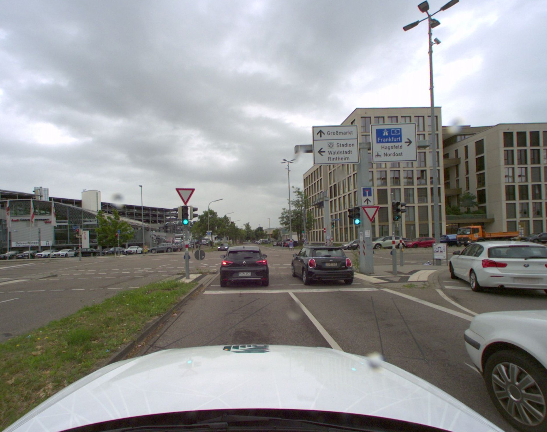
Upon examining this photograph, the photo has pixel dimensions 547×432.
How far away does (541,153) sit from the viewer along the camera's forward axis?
209 feet

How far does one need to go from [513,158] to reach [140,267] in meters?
73.2

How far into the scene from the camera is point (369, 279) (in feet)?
37.1

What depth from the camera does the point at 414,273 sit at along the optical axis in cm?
1272

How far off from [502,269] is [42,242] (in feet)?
227

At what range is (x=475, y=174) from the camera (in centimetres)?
6790

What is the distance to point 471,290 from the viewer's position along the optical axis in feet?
28.2

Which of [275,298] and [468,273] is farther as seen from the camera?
[468,273]

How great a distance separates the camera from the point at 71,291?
28.8 ft

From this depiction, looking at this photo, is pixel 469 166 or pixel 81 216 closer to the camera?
pixel 81 216

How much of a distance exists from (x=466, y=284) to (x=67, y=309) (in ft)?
38.4

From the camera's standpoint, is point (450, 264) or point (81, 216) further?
point (81, 216)

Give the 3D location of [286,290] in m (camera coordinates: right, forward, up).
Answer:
(0.35, 8.75, -2.34)

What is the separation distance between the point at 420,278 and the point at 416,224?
52.0m

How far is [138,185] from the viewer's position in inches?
1565

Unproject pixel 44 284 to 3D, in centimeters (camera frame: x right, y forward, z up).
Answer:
(-986, 1078, -287)

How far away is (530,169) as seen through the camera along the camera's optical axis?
62.7 meters

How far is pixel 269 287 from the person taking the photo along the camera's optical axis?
30.7ft

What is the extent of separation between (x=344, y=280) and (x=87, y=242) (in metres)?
47.7

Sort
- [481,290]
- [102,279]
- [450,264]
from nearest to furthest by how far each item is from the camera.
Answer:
[481,290] → [450,264] → [102,279]

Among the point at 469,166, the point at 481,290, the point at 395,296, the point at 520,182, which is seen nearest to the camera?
the point at 395,296

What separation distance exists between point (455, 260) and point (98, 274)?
17.0 metres

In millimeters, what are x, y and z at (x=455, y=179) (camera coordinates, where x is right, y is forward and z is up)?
(42734, 73385, 8251)
